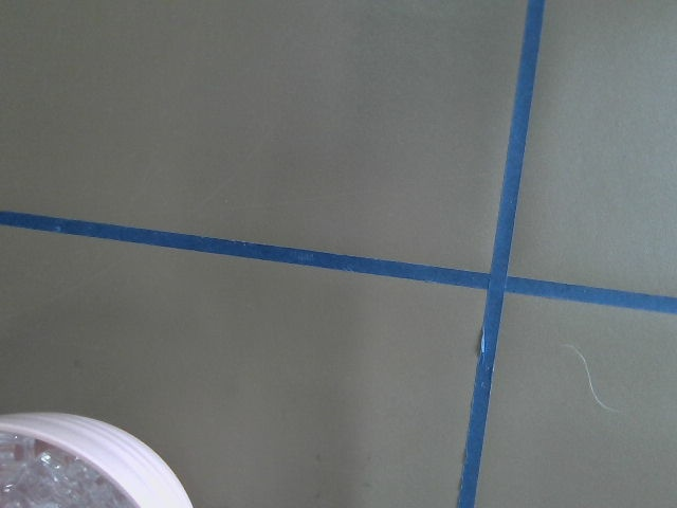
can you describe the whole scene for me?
a flat grayish-brown surface is divided by two blue lines that cross right of the center. in the bottom left corner there's part of a round, pale pink rim with something clear and shiny inside it. a thin, light hair or thread lies on the surface at the lower right.
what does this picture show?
it shows a plain grayish-brown surface with crossing blue lines and part of a pale pink round object in the bottom left corner.
what depth is the surface at (150, 245) at
Reply in plain English.
From where the picture was taken, the surface at (150, 245) is about 12.7 inches away.
the depth at the surface at (293, 295)? Reply in plain English.
The surface at (293, 295) appears at a camera distance of 12.4 inches.
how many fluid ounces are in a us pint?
there are 16 us fluid ounces in a us pint.
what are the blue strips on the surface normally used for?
marking out lines or sections
I'd like the distance from the camera to the point @ (22, 481). Reply in plain English.
The estimated depth of the point @ (22, 481) from the camera is 11.4 inches.
